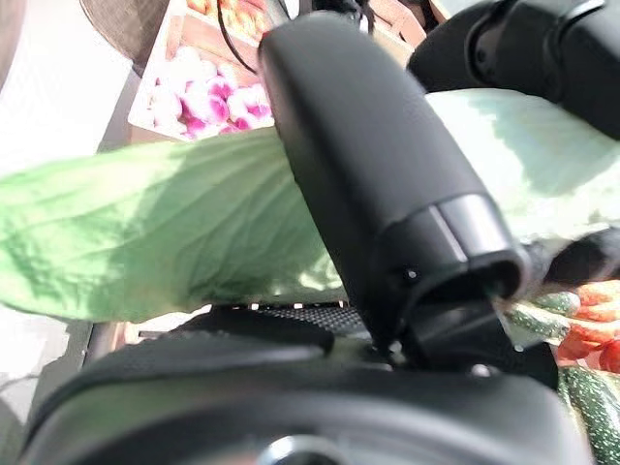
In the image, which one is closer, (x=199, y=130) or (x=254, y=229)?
(x=254, y=229)

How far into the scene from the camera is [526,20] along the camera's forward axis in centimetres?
10.1

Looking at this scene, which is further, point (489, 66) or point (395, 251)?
point (489, 66)

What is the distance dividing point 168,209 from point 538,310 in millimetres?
410

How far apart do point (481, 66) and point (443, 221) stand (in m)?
0.11

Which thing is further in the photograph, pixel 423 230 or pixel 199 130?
pixel 199 130

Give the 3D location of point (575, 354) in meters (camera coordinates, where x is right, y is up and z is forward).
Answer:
(0.400, -0.189, 0.429)

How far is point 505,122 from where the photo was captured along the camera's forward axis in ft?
0.32

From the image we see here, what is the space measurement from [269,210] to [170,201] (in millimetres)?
29

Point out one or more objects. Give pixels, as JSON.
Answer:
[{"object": "green leaf", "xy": [145, 232]}]

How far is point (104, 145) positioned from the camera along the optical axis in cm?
95.6

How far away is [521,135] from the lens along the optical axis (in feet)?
0.32

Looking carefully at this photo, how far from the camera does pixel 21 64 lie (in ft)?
2.77

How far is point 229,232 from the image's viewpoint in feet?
0.29

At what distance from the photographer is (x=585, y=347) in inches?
16.45

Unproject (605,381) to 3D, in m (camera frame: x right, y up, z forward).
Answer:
(0.319, -0.165, 0.305)

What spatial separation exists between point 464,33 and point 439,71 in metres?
0.02

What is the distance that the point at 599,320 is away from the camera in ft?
1.32
